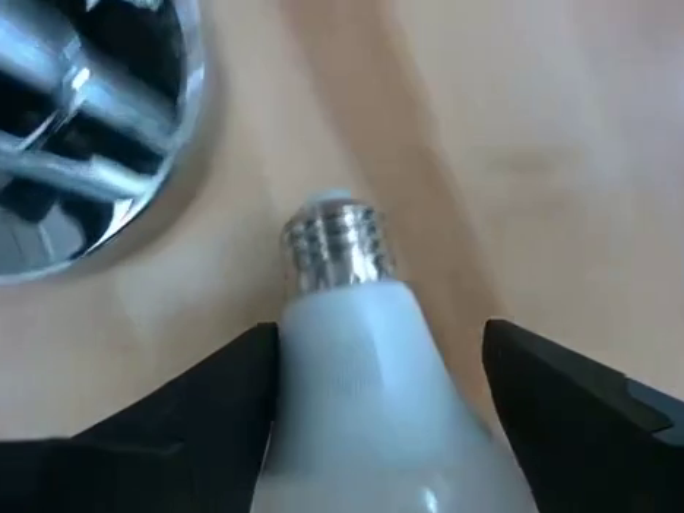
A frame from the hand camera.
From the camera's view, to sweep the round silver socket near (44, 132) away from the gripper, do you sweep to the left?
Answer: yes
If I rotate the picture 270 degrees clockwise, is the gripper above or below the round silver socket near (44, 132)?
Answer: above
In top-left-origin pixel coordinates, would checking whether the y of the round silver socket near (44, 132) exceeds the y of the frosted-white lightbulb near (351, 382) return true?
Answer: no
